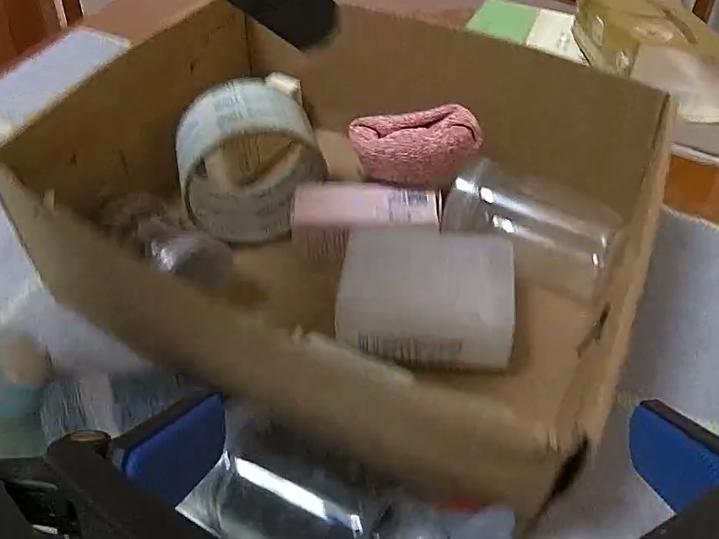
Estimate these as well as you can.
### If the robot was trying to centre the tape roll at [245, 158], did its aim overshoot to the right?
yes

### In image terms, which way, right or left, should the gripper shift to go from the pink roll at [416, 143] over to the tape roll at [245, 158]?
left

